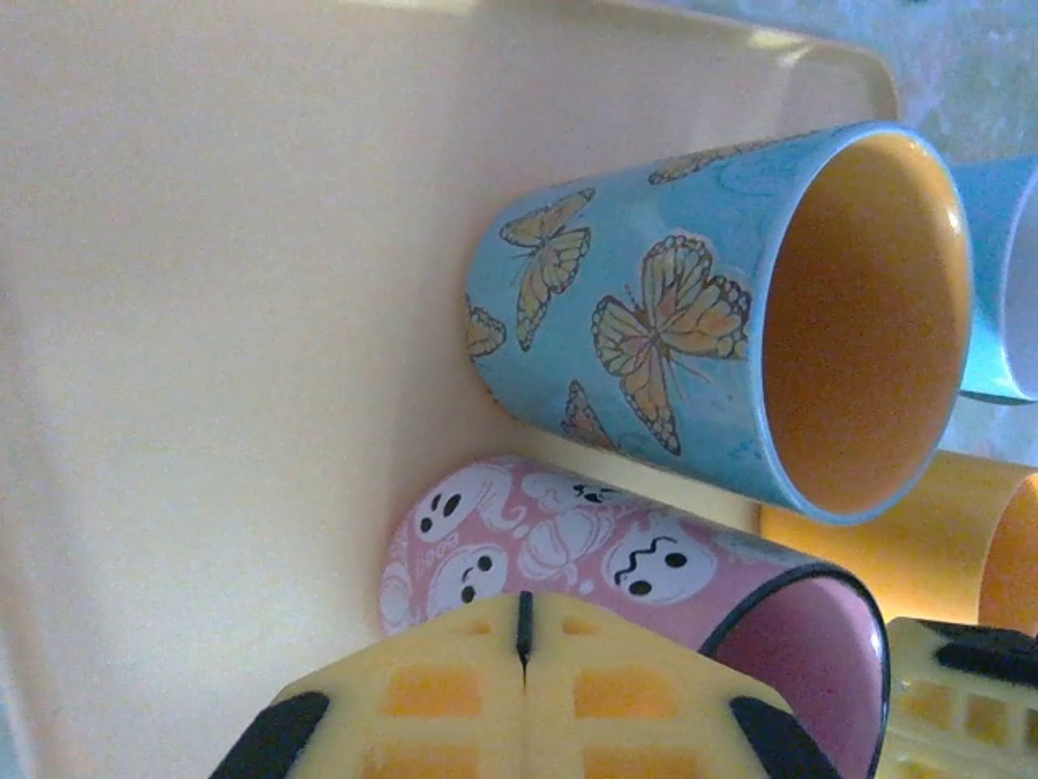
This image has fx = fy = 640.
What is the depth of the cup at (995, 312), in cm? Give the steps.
Actual size ≈ 8.2 cm
Opposite edges: (995, 161), (995, 401)
Apparent size = 401 - 161 = 240 px
Depth = focal length · actual size / apparent size = 640 · 8.2 / 240 = 21.9 cm
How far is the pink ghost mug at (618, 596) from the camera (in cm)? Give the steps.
Actual size ≈ 13.5 cm
Opposite edges: (400, 527), (887, 681)
Apparent size = √((887 - 400)² + (681 - 527)²) = 511 px
Depth = focal length · actual size / apparent size = 640 · 13.5 / 511 = 16.9 cm
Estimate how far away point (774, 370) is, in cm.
19.1
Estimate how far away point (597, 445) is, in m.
0.178
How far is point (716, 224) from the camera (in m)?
0.122
